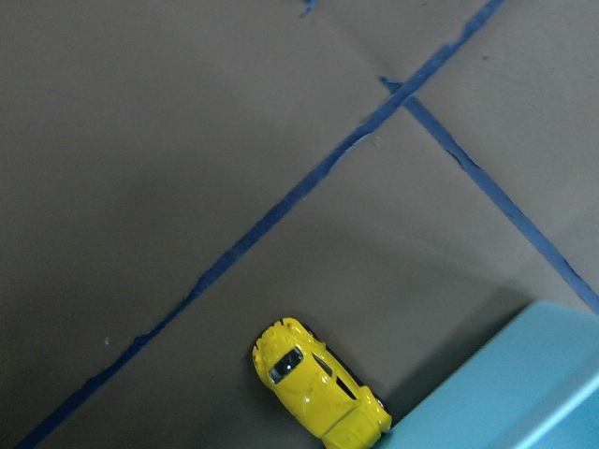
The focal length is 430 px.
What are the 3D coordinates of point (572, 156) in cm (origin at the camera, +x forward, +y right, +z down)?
(29.9, 18.8, -4.6)

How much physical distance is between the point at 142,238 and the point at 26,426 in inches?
6.47

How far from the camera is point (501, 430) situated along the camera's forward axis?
0.735ft

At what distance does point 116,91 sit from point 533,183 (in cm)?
29.5

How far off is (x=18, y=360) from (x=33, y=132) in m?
0.164

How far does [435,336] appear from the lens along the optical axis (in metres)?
0.308

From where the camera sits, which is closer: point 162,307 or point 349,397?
point 349,397

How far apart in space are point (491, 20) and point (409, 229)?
0.153m

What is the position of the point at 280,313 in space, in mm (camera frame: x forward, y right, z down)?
(308, -15, 65)

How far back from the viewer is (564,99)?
296 millimetres

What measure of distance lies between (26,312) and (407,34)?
1.088ft

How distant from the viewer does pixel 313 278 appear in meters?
0.307

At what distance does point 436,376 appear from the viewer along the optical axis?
309mm

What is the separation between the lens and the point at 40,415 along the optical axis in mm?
314

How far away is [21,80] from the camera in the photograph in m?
0.300

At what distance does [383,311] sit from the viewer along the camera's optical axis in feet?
1.009

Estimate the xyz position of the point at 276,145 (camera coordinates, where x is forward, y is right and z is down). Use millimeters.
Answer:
(300, -17, -54)

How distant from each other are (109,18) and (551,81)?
306 mm

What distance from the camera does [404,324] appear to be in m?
0.308

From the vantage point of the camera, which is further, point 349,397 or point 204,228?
point 204,228
